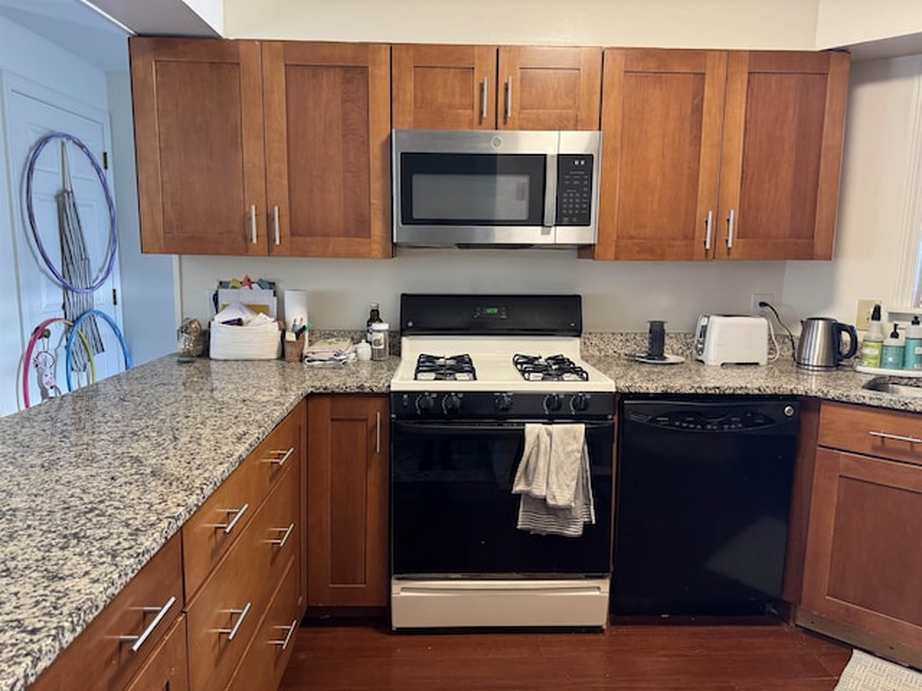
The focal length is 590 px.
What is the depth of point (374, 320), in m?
2.482
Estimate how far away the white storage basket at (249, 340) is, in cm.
232.2
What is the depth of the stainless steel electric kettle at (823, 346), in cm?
232.2
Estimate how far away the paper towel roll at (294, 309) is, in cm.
244.9
